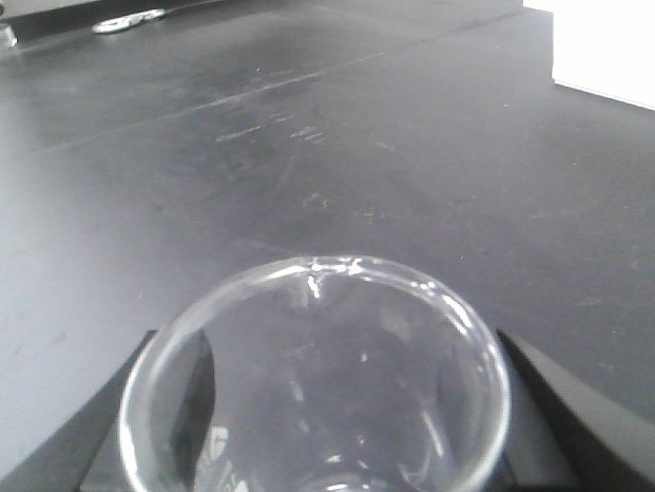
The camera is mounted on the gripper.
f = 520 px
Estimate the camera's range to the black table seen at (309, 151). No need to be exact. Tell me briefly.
About 32 cm from the camera.

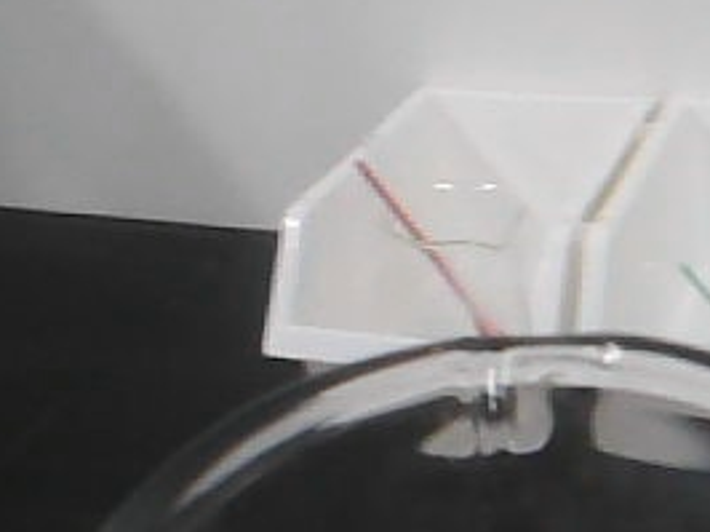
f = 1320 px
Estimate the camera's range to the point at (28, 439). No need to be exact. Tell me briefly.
About 75 cm from the camera.

